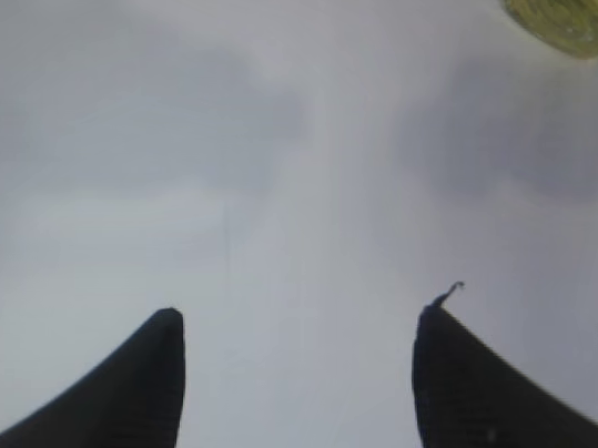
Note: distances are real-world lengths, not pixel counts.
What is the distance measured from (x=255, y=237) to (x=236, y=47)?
89mm

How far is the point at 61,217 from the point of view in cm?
25.5

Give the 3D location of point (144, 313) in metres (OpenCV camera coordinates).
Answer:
(-0.073, 0.042, 0.261)

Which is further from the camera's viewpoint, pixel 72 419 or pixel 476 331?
pixel 476 331

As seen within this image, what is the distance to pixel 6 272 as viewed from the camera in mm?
257

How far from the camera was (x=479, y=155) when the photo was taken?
0.257 meters

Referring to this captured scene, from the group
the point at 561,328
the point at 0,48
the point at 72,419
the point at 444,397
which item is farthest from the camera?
the point at 561,328

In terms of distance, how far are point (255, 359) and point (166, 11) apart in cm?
16.8

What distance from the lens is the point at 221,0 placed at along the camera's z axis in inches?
9.64

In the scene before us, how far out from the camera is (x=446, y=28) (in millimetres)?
249

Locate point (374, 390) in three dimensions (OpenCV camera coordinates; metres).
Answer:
(0.036, 0.081, 0.269)

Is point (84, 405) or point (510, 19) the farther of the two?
point (510, 19)

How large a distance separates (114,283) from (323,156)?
11.5 centimetres

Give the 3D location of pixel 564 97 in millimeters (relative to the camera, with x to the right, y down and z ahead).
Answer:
(123, -59, 255)

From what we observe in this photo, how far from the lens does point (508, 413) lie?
0.262ft

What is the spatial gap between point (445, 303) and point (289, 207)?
0.288ft

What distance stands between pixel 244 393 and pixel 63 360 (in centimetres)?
8.7

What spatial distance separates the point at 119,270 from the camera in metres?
0.258

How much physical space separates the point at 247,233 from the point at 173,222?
0.116 ft

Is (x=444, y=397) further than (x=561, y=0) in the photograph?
No

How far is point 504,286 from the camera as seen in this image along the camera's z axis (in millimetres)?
265

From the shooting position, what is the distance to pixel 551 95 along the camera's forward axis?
0.835 ft

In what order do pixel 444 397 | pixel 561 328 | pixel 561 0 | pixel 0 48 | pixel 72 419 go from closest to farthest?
pixel 72 419
pixel 444 397
pixel 561 0
pixel 0 48
pixel 561 328
